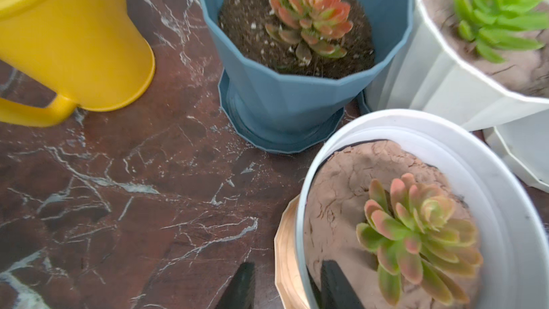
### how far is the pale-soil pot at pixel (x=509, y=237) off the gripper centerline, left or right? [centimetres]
12.2 centimetres right.

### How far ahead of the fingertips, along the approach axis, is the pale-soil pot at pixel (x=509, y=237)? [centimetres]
About 2.6 centimetres.

